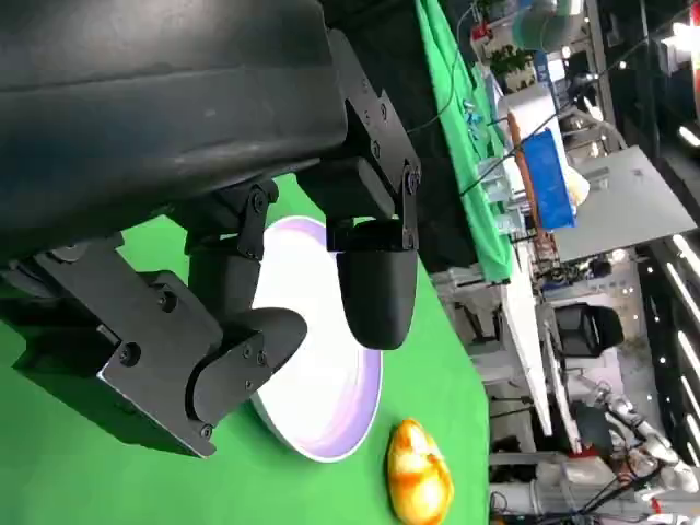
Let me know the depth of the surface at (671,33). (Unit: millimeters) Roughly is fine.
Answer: around 4425mm
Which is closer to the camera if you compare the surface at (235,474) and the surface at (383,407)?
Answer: the surface at (235,474)
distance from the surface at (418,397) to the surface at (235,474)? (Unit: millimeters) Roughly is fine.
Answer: around 342mm
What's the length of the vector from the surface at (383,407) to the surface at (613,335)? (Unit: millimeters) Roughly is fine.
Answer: around 3060mm
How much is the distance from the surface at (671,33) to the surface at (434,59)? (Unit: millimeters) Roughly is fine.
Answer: around 5203mm
